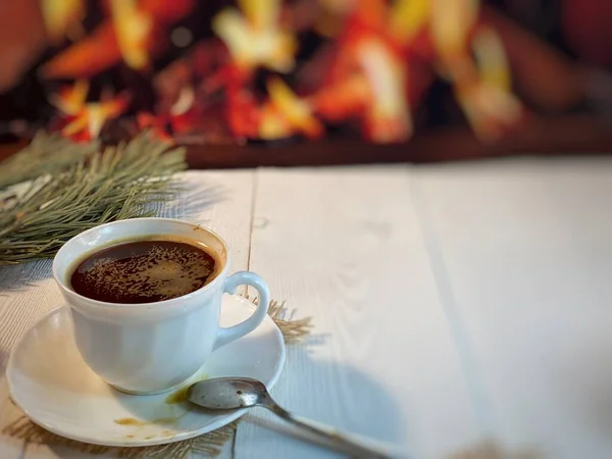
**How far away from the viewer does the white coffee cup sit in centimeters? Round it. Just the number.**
50

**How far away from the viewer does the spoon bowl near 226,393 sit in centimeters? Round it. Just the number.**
52

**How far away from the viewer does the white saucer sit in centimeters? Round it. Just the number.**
51

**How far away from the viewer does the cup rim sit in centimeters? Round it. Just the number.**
49

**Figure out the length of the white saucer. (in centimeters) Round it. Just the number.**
14

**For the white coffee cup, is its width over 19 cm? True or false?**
False

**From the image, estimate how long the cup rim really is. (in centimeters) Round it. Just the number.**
9

